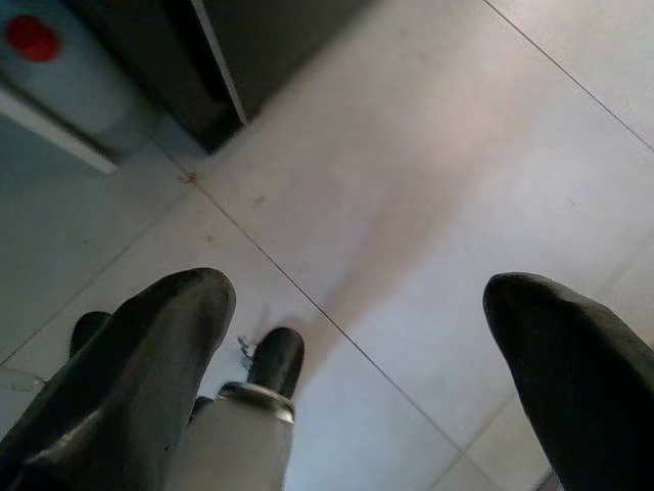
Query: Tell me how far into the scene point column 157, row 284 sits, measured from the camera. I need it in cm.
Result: 8.1 cm
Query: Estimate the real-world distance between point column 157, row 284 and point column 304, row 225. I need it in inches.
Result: 21.7 in
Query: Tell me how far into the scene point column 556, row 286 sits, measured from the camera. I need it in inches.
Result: 3.4 in
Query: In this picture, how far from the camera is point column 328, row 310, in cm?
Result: 62.4 cm
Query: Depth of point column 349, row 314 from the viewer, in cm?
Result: 62.4 cm
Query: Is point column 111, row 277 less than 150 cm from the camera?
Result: Yes
